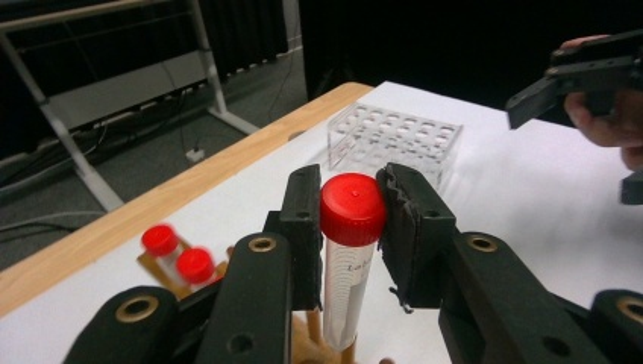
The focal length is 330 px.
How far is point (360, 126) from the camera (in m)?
0.43
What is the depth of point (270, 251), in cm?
6.6
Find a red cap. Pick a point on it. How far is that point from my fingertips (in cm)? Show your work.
Where the fingertips would meet: pixel (349, 204), depth ≈ 11.4 cm
Red cap: pixel (354, 208), depth ≈ 8.3 cm
Forward = object depth − fingertip depth = 8.3 − 11.4 = -3.1 cm
Right of the fingertips ≈ -0.1 cm
Down from the fingertips ≈ -0.1 cm
Straight-line distance = √(forward² + right² + down²) = √((-3.1)² + (-0.1)² + (-0.1)²) = 3.1 cm
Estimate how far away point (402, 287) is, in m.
0.08
